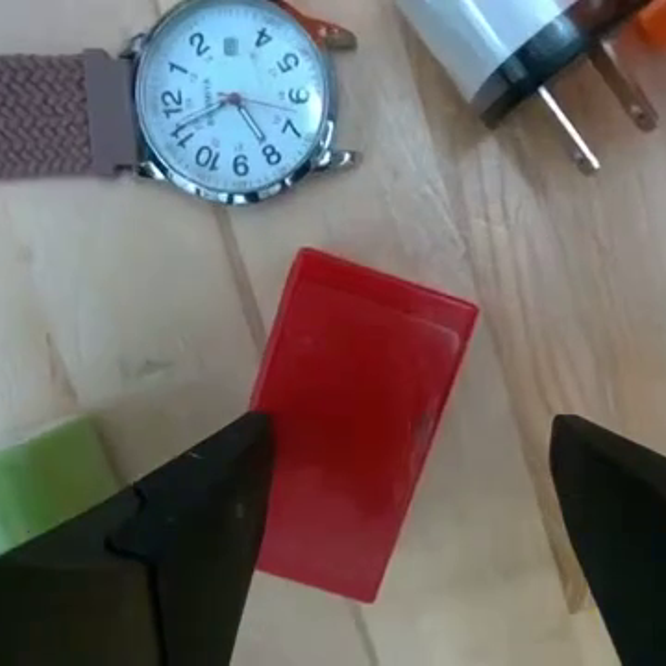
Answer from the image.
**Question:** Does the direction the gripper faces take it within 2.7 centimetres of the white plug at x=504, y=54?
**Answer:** No.

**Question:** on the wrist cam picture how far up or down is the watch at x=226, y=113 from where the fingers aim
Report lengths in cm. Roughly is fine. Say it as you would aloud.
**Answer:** Up: six centimetres.

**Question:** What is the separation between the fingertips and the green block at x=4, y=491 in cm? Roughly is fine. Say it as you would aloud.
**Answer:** Seven centimetres.

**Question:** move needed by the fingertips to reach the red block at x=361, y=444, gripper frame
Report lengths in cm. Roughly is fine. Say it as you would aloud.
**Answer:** Left: one centimetre, down: zero centimetres, forward: zero centimetres.

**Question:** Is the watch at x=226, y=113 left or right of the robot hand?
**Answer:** Left.

